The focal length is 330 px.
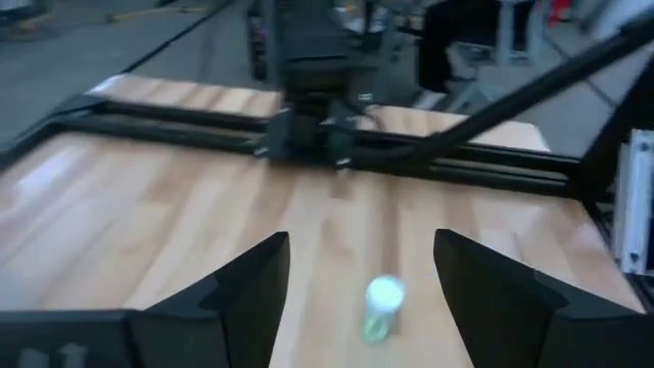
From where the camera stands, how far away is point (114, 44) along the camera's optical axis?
298.0 centimetres

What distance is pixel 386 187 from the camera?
42.4cm

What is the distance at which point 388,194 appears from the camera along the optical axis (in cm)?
41.4

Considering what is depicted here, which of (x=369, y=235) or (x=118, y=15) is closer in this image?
(x=369, y=235)

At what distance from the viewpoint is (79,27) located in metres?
3.276

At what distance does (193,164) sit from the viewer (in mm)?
438

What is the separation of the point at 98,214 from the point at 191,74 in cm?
254.4

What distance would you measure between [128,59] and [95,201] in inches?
116.87

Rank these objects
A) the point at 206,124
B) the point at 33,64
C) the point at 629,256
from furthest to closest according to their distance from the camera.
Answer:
the point at 33,64 → the point at 206,124 → the point at 629,256

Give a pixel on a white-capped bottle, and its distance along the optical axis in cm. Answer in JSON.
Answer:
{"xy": [381, 306], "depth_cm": 23.8}

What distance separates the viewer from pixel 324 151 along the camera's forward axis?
16.89 inches

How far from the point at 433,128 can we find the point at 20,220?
550 millimetres

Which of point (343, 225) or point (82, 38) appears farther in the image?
point (82, 38)

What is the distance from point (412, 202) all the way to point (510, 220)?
11.7 cm

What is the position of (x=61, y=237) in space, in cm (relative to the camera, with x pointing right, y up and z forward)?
(-27.6, -5.2, 33.7)

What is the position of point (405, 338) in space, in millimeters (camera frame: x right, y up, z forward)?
(64, -129, 280)

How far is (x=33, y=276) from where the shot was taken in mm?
303

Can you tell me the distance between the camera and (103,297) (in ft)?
0.957
